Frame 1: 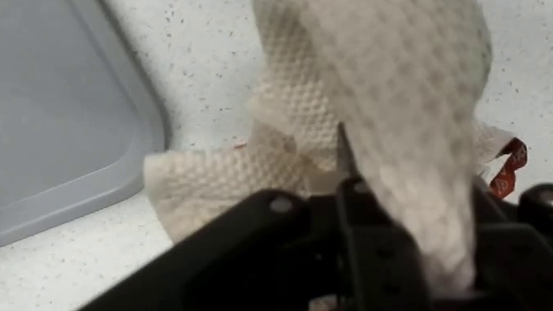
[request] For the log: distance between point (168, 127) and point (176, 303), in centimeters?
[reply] 30.1 centimetres
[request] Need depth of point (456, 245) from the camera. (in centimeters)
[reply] 11.1 centimetres
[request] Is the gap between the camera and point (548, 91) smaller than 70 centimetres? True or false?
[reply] True
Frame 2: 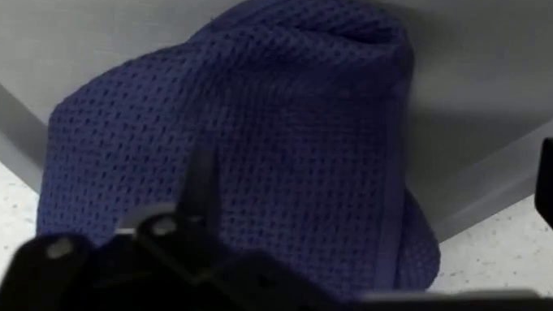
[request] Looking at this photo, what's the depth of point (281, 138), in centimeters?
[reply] 23.4 centimetres
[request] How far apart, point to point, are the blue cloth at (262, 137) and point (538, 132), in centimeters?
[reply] 13.6 centimetres
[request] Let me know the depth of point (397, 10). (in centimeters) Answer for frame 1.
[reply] 12.8 centimetres
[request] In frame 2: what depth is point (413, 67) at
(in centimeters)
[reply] 25.4 centimetres
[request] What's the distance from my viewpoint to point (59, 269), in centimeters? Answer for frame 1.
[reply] 44.8 centimetres
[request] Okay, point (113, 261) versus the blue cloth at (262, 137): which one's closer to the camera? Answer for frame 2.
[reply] Point (113, 261)
